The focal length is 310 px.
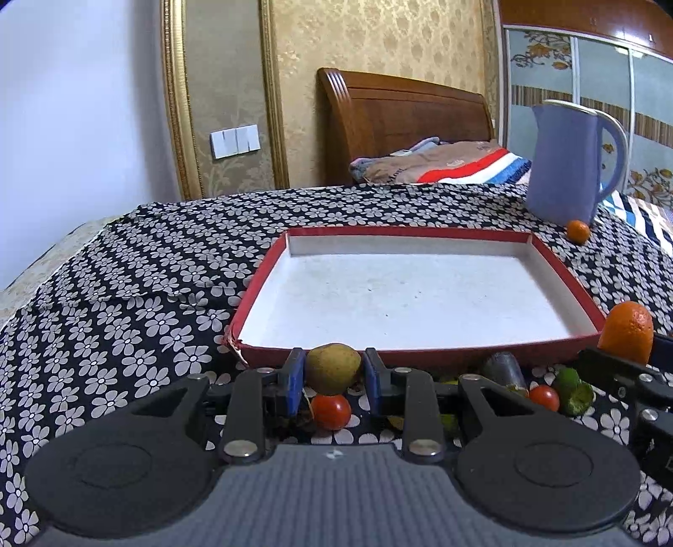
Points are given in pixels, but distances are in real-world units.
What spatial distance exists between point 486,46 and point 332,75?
6.736 ft

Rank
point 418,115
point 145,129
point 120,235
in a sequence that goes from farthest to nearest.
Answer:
point 418,115 > point 145,129 > point 120,235

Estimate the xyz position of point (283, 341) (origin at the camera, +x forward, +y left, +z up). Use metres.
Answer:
(0.264, 0.043, -0.052)

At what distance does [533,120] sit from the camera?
8.548 feet

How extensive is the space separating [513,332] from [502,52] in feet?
12.396

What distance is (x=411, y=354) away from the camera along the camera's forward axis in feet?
0.666

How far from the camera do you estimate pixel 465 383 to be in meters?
0.090

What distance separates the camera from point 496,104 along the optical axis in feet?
7.767

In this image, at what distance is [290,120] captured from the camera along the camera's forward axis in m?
1.107

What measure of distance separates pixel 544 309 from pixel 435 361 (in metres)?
0.164

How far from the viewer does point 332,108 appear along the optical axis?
113.9cm

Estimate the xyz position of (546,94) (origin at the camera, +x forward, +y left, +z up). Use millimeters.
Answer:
(2369, -2297, 2006)

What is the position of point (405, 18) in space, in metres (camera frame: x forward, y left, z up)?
(1.304, -0.415, 1.503)

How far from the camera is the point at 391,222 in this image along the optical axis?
484mm

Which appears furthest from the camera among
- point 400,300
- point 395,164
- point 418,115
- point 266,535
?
point 418,115

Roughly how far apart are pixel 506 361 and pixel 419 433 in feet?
0.530

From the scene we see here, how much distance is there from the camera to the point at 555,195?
0.459m

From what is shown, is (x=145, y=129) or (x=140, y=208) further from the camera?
(x=145, y=129)

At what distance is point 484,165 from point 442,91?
686mm

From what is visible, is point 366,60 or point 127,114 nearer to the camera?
point 127,114

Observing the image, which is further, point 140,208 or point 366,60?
point 366,60

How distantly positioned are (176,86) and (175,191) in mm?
344

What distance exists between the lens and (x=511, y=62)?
248.0 centimetres
